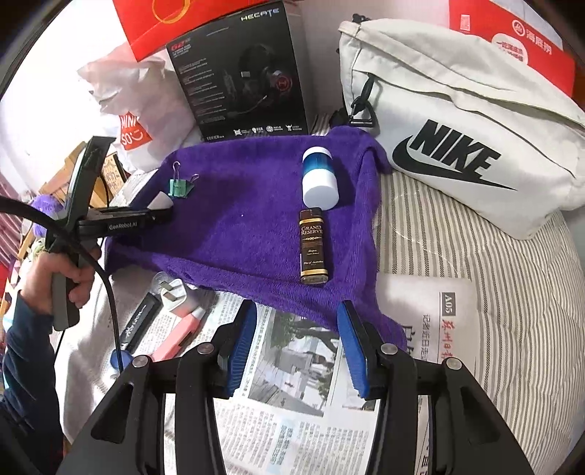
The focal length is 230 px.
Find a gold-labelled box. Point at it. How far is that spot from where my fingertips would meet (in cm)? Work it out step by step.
Where the fingertips would meet: pixel (298, 310), depth ≈ 12.9 cm
Gold-labelled box: pixel (312, 247), depth ≈ 19.7 cm
Ahead = object depth − fingertip depth = 19.7 − 12.9 = 6.8 cm
Right of the fingertips ≈ 1.2 cm
Down from the fingertips ≈ -3.8 cm
Distance = √(ahead² + right² + down²) = √(6.8² + 1.2² + (-3.8)²) = 7.9 cm
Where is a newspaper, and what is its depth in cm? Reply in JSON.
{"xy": [293, 384], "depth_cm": 14.8}
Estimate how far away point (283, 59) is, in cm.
23.0
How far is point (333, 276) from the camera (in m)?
0.184
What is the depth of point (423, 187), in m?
0.236
